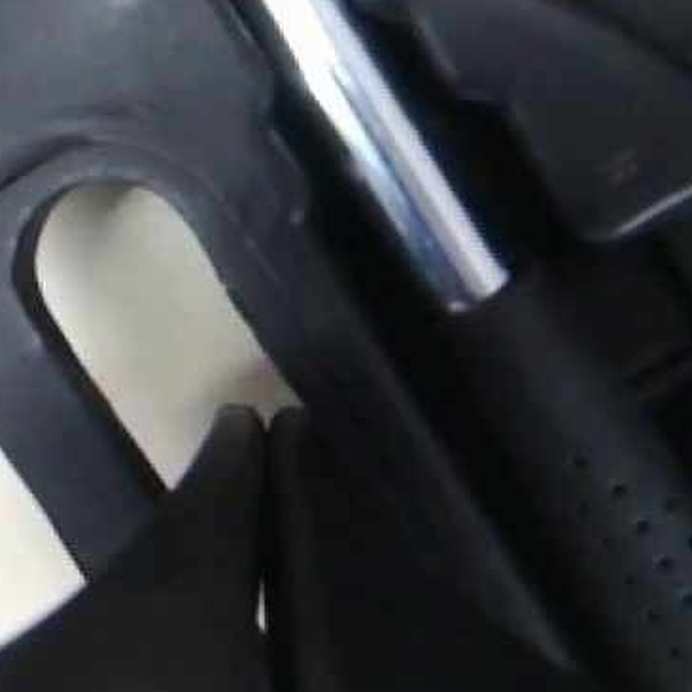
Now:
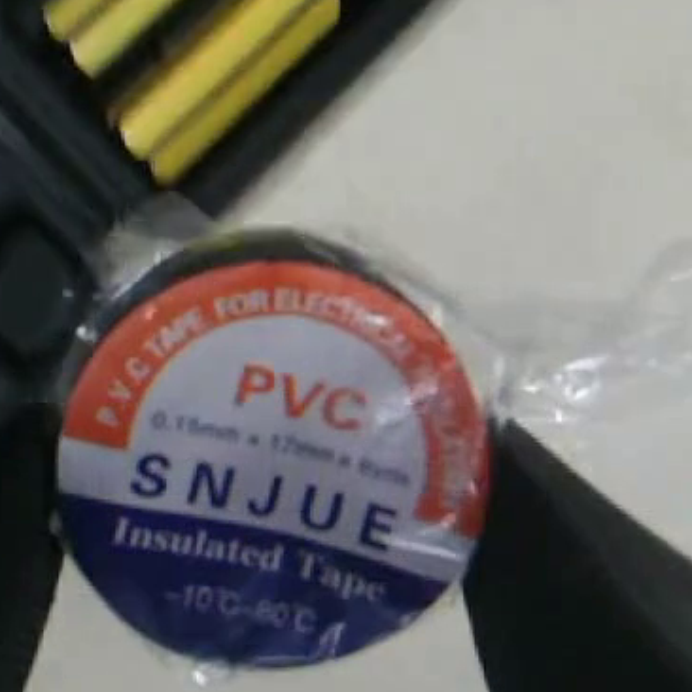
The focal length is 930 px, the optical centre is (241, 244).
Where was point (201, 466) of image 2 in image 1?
moved
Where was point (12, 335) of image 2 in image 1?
out of view
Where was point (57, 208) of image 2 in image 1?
out of view
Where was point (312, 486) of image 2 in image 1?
moved
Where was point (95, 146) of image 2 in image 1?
out of view
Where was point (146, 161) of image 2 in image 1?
out of view
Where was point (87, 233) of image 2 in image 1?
out of view
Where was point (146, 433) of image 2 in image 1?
out of view
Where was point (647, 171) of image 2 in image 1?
out of view
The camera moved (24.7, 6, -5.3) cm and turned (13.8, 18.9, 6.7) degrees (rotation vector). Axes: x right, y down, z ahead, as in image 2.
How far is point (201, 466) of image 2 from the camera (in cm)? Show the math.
In image 1: it moved, so can't triangulate
Depth ≈ 9.2 cm
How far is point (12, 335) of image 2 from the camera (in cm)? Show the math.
In image 1: out of view, so can't triangulate
Depth ≈ 22.3 cm
